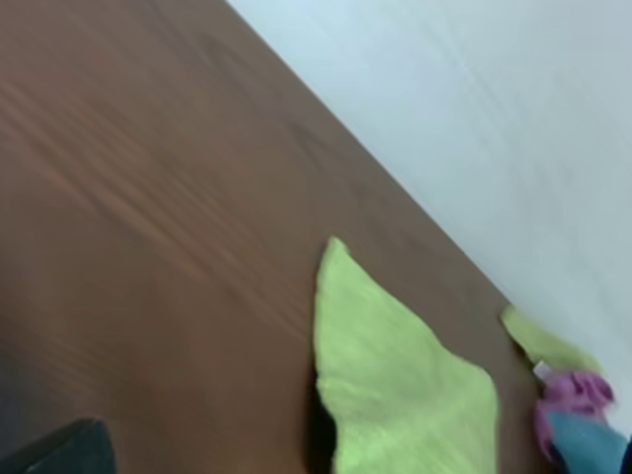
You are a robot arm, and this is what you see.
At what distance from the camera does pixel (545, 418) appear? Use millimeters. About 646 mm
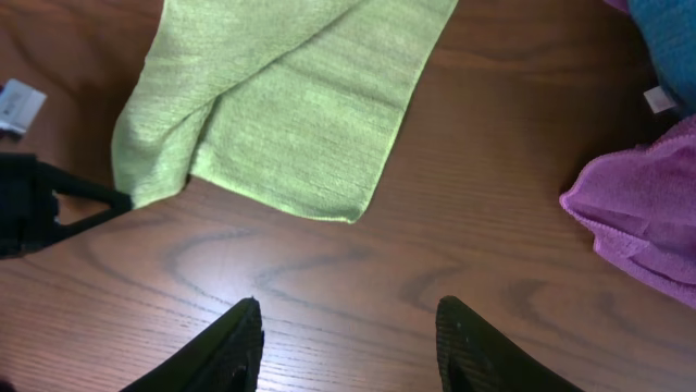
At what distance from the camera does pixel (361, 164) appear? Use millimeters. About 327 mm
